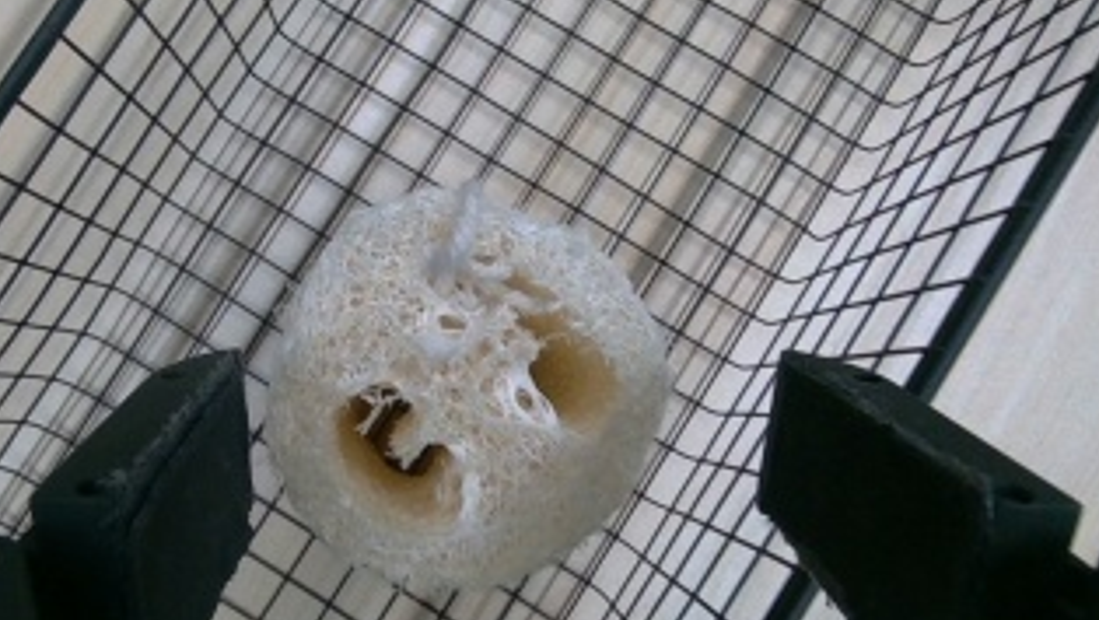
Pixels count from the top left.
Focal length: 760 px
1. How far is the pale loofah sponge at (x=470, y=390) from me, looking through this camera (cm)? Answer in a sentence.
The distance from the camera to the pale loofah sponge at (x=470, y=390) is 11.2 cm.
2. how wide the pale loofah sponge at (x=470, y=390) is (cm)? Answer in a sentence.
For the pale loofah sponge at (x=470, y=390), the width is 6.0 cm.
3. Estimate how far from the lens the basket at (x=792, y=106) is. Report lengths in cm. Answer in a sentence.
Seen from the camera, the basket at (x=792, y=106) lies at a depth of 19.4 cm.
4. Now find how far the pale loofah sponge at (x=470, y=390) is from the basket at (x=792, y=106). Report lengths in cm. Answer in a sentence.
The basket at (x=792, y=106) and the pale loofah sponge at (x=470, y=390) are 13.7 cm apart.
